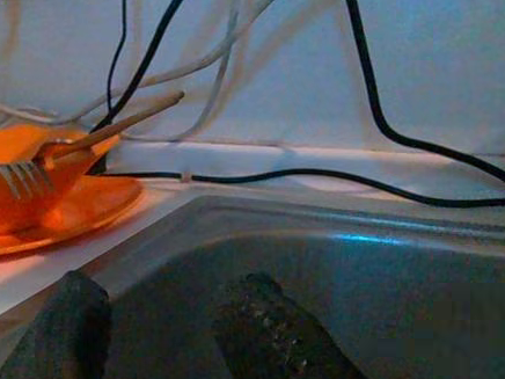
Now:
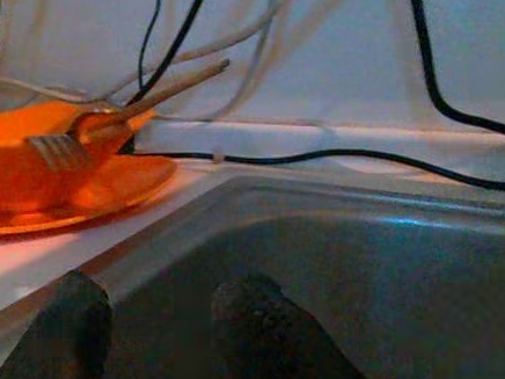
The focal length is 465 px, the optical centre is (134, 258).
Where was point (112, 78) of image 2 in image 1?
[83, 99]
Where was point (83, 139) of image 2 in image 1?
[49, 165]
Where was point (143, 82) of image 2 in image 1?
[111, 105]
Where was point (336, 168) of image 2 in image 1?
[296, 187]
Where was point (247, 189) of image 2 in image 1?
[212, 208]
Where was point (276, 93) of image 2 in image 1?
[239, 115]
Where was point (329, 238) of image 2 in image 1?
[289, 254]
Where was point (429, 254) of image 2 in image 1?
[382, 268]
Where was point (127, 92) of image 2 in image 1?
[97, 114]
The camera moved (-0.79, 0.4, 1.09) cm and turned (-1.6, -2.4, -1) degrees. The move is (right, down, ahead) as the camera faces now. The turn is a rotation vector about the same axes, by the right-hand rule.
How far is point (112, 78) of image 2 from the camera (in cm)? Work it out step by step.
In image 1: (83, 99)
Lens distortion: small
Corrected for the turn = (83, 99) rotated by (1.6, 2.4, 1) degrees = (105, 84)
Disparity in x = 105 - 112 = -7 px, too small to triangulate
Depth ≈ 48.6 cm
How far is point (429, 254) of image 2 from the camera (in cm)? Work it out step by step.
In image 1: (382, 268)
Lens distortion: small
Corrected for the turn = (382, 268) rotated by (1.6, 2.4, 1) degrees = (407, 260)
Disparity in x = 407 - 429 = -22 px
Pixels from centre = 407 - 134 = 273 px
Depth = (focal length × move right - pixels from centre × move ahead) / disparity = (465 × (-0.79) - 273 × 1.09) / (-22) = (-367.35 - 297.57) / (-22) = -664.92 / (-22) = 30.2 cm
